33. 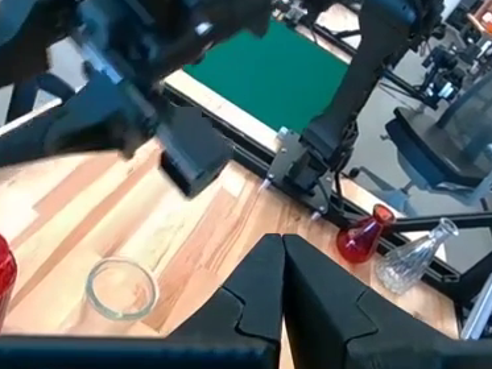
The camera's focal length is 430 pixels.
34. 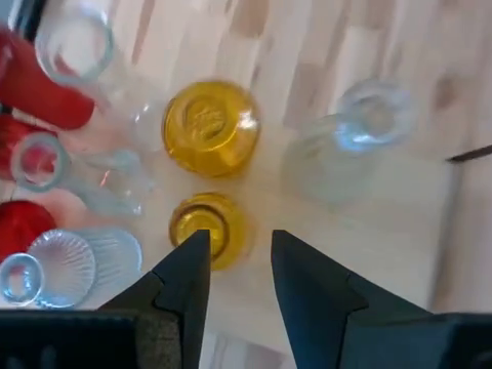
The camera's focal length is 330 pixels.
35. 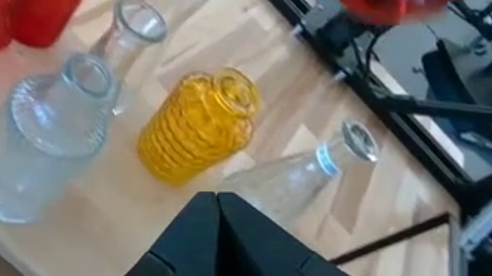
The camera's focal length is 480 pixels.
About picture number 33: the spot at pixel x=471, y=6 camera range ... 4.72 metres
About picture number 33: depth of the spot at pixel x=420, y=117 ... 2.51 metres
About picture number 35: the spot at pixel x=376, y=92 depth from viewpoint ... 0.86 metres
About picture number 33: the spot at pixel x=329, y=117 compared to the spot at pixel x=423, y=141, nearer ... The spot at pixel x=329, y=117
